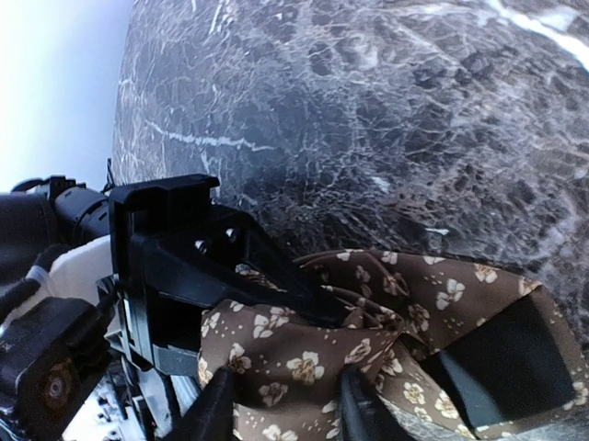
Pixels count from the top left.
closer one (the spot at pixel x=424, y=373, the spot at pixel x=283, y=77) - the spot at pixel x=424, y=373
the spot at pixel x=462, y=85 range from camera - 3.4 inches
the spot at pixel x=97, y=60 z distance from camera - 20.1 inches
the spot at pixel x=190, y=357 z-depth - 4.8 inches
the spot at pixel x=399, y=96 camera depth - 4.2 inches
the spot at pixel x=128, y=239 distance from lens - 4.9 inches
